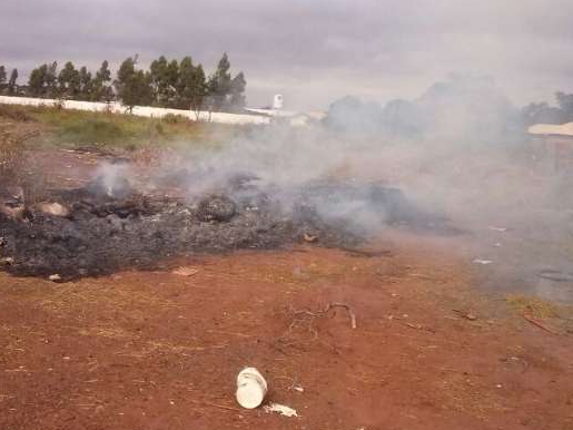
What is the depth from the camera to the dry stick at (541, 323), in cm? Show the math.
Edges: (522, 315), (557, 333)
True size across the view ≈ 42.4 cm
Size in the image = √((557 - 522)² + (333 - 315)²) = 39 px
Focal length ≈ 540 px
Distance = focal length · true size / size in the image = 540 · 42.4 / 39 = 587.1 cm
